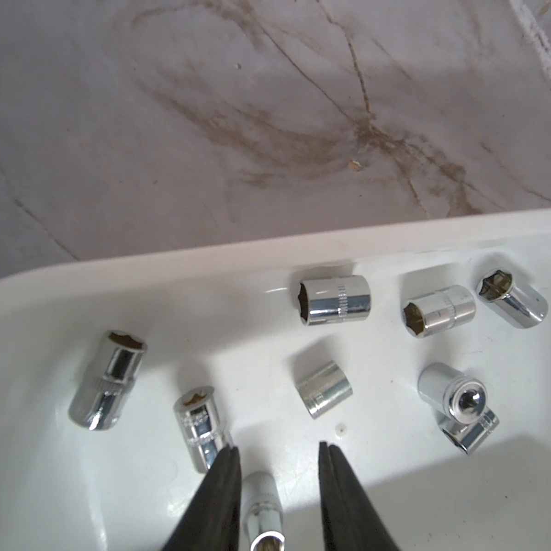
### Given the gripper's current pointing direction, how far ahead of the fingertips is the socket at (263, 505) in centimetres?
0.9 cm

### Looking at the image, how far left or right of the fingertips is the socket at (263, 505) in centimetres?
0.7 cm to the left

### Homework: given the wrist camera view, must the robot's hand move up or down to point directly at the socket at (263, 505)?
A. down
B. up
A

